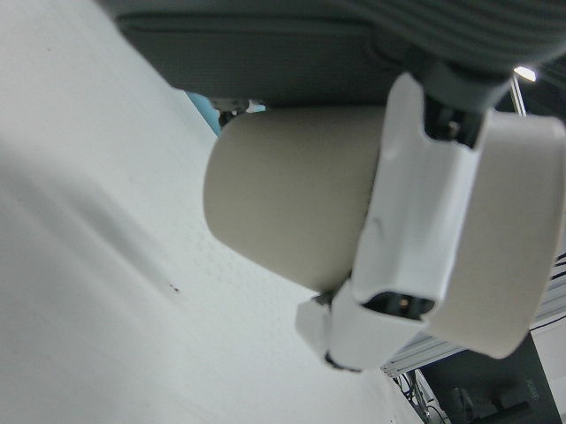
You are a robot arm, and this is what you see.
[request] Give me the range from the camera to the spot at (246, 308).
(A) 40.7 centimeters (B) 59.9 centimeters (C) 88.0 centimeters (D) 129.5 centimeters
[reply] A
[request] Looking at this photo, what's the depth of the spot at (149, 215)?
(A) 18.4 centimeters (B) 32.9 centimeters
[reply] B
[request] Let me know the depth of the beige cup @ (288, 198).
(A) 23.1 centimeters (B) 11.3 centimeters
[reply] B
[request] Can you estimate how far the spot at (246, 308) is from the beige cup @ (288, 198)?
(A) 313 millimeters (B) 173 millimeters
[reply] A
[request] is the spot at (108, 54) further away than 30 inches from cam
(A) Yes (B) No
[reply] B
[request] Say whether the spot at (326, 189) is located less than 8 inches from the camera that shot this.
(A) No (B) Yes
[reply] B
